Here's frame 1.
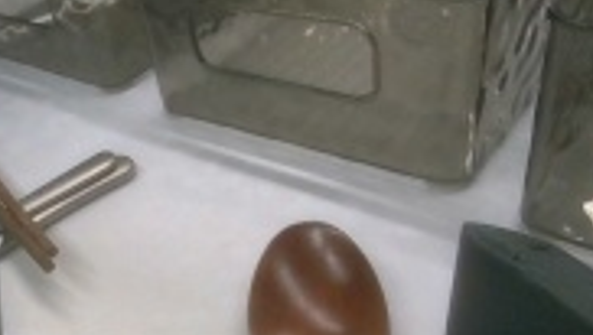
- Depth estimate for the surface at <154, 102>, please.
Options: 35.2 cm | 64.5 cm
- 35.2 cm
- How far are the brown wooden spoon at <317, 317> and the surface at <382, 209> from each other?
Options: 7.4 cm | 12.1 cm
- 7.4 cm
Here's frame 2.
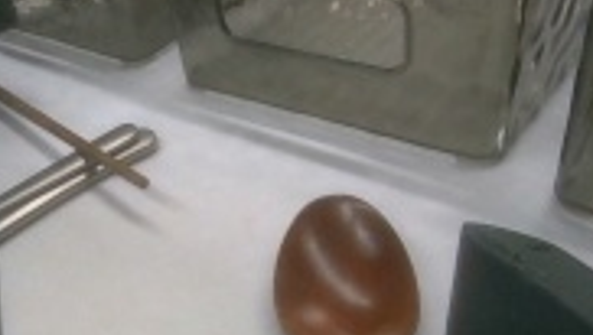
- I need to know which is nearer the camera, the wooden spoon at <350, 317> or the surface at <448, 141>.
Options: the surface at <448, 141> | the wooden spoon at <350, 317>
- the wooden spoon at <350, 317>
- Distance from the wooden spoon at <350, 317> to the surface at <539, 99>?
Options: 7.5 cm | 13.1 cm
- 13.1 cm
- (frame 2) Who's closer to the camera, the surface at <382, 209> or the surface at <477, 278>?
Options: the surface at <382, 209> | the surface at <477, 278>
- the surface at <477, 278>
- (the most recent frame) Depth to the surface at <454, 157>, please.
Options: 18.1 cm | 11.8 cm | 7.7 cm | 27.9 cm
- 27.9 cm
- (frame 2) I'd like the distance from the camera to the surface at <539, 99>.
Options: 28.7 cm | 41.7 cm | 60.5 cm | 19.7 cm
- 28.7 cm
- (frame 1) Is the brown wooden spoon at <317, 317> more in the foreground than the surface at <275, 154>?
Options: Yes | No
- Yes
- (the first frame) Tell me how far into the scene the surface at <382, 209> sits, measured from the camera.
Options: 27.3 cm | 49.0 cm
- 27.3 cm
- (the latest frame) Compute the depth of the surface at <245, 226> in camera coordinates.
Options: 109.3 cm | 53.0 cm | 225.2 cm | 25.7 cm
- 25.7 cm
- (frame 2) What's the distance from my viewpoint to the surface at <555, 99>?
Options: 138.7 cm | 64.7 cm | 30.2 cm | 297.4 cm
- 30.2 cm
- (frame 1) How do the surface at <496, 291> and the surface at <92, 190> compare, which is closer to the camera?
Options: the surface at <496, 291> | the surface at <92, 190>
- the surface at <496, 291>
